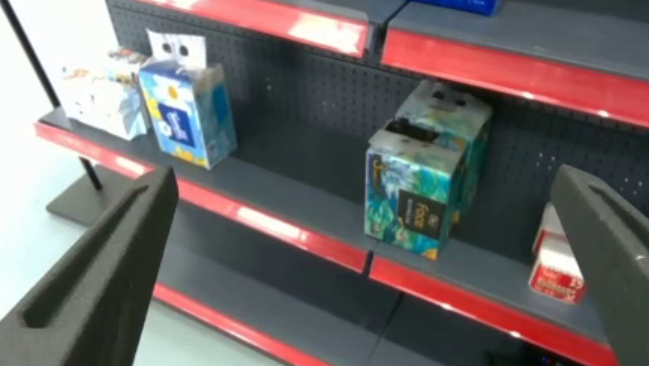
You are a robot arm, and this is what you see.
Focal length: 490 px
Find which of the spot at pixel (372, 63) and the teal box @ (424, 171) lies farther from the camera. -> The spot at pixel (372, 63)
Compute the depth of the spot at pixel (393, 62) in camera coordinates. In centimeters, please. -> 55.6 cm
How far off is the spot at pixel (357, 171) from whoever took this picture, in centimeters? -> 94.8 cm
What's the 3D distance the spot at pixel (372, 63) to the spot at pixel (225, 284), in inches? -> 24.7 in
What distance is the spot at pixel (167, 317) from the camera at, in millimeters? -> 1229 mm
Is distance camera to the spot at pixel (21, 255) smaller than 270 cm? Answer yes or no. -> Yes
